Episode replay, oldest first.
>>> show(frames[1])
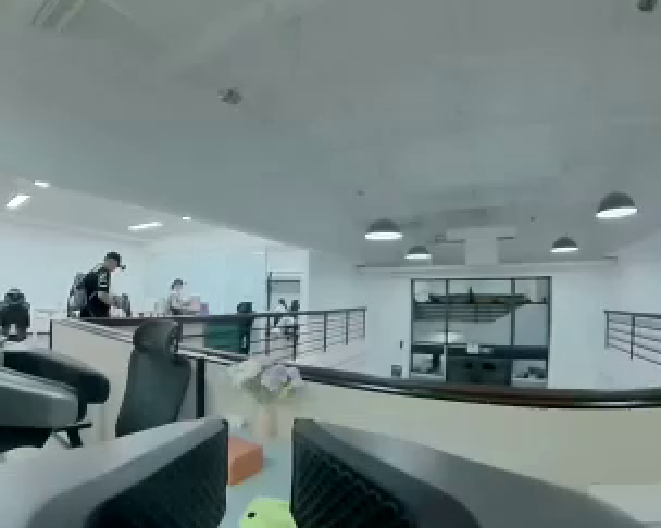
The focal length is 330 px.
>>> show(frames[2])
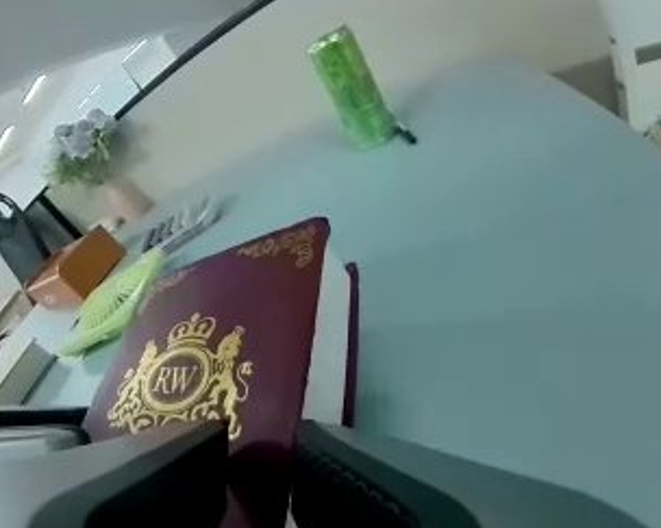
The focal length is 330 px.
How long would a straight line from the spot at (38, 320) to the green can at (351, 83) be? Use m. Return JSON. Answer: {"value_m": 0.81}
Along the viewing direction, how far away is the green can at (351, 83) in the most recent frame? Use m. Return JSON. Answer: {"value_m": 0.36}
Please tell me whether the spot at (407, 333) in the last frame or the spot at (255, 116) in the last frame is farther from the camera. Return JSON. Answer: {"value": "spot at (255, 116) in the last frame"}
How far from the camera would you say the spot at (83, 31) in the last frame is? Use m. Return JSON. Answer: {"value_m": 2.45}
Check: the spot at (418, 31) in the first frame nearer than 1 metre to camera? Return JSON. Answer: {"value": false}
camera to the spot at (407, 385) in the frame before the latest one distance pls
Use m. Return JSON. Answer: {"value_m": 1.06}
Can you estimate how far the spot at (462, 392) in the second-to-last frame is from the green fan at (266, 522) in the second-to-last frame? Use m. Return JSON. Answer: {"value_m": 0.69}
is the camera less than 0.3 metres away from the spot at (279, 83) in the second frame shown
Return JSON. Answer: {"value": false}
